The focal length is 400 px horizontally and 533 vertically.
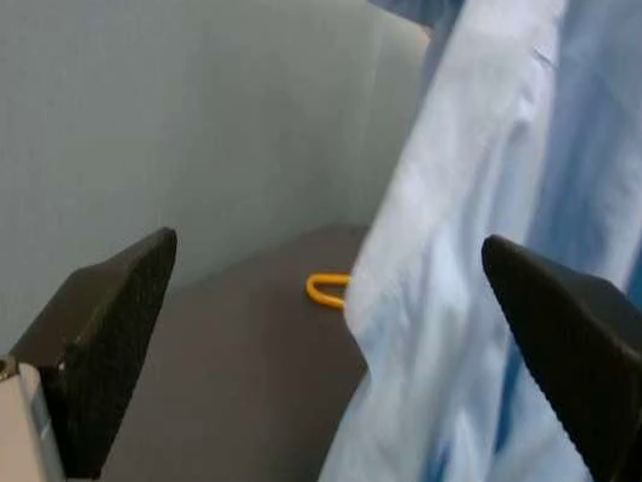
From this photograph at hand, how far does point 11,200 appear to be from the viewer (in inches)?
15.11

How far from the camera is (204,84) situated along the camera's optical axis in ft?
1.73

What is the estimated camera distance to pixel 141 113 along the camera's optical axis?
18.41 inches

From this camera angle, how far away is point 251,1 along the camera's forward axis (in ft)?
1.79

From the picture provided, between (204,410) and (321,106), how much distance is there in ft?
1.55

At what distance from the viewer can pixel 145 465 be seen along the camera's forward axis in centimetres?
33.9

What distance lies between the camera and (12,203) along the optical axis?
1.265ft

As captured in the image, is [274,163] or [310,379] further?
[274,163]

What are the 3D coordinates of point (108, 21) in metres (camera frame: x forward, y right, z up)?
(0.409, -0.229, 0.178)

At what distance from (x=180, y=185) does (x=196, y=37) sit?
0.15 metres

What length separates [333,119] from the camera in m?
0.77

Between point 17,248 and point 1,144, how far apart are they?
88mm

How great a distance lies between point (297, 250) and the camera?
0.73 metres

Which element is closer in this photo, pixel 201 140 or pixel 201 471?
pixel 201 471

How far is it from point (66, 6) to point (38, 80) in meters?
0.06

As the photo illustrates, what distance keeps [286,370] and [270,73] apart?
13.60 inches

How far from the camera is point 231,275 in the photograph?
62.5cm

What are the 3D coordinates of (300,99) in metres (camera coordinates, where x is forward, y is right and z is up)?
(0.683, -0.037, 0.184)

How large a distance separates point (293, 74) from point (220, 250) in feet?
0.81

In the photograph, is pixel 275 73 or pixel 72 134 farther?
pixel 275 73

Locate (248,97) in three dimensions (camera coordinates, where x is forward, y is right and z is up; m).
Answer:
(0.592, -0.111, 0.162)
